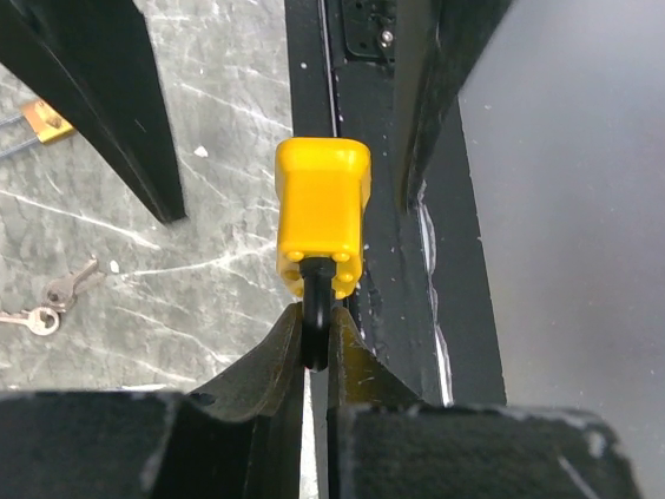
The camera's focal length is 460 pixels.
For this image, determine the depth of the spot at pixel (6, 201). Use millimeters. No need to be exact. About 317 mm from the camera.
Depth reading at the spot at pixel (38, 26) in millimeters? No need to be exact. Estimated at 88 mm.
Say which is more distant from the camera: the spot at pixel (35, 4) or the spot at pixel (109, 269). The spot at pixel (109, 269), it's more distant.
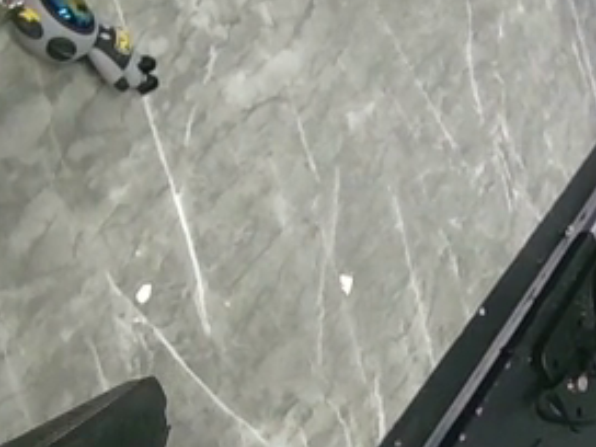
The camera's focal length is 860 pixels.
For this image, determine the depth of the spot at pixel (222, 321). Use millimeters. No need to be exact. About 360 mm from the camera.
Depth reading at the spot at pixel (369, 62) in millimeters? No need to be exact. Estimated at 439 mm.
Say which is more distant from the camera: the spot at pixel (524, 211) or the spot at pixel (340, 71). The spot at pixel (524, 211), it's more distant.
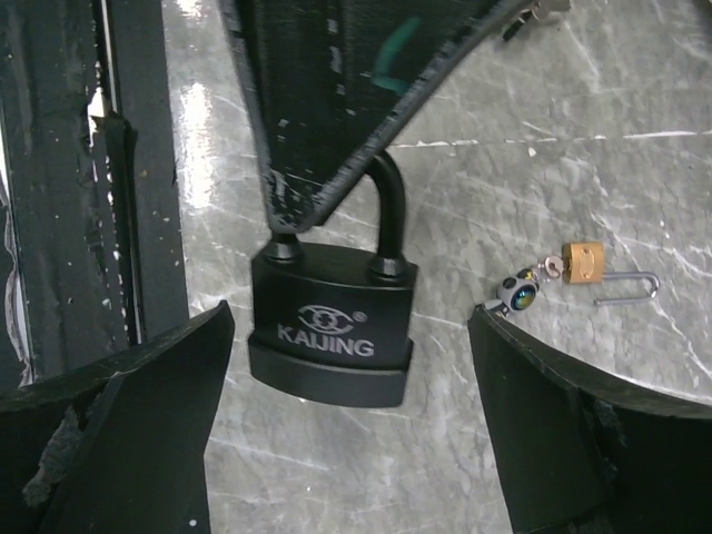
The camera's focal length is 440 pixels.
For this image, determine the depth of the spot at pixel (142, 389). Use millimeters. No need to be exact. About 91 mm from the camera.
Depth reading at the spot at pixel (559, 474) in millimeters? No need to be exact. Estimated at 80 mm.
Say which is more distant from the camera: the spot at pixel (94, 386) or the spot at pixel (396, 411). The spot at pixel (396, 411), it's more distant.
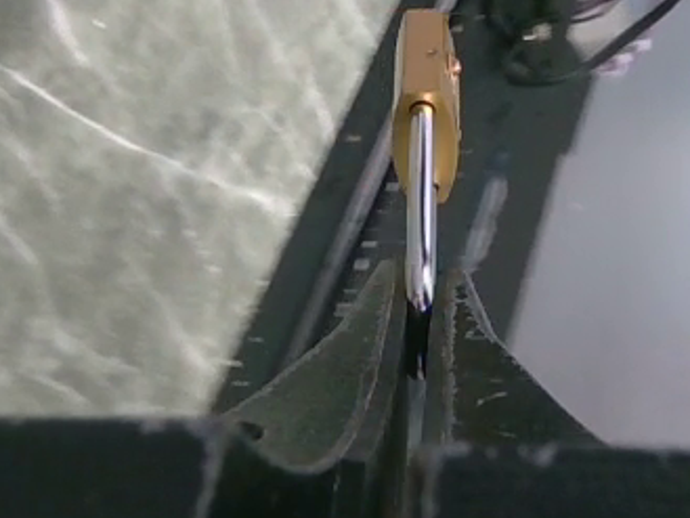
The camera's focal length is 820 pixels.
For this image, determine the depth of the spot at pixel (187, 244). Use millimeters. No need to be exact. About 313 mm from the camera.
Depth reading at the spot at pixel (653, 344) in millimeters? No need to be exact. Estimated at 564 mm.
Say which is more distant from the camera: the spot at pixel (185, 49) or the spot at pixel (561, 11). The spot at pixel (561, 11), it's more distant.
